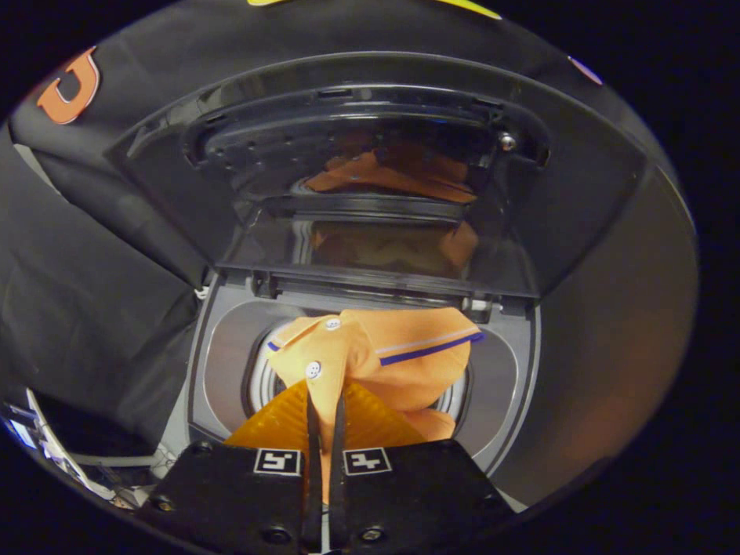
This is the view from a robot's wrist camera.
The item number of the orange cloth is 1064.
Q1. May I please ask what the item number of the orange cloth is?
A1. It is 1064.

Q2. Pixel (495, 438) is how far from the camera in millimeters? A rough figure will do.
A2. 168

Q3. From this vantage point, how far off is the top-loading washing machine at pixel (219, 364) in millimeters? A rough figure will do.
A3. 250

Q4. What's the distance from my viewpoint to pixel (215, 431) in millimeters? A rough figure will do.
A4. 192

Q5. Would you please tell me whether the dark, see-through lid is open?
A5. Yes, it is open.

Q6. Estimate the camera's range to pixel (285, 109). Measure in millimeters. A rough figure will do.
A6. 88

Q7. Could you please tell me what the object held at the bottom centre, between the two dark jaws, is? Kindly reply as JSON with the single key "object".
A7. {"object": "orange garment with white buttons"}

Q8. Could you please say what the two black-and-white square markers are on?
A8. On the black gripper.

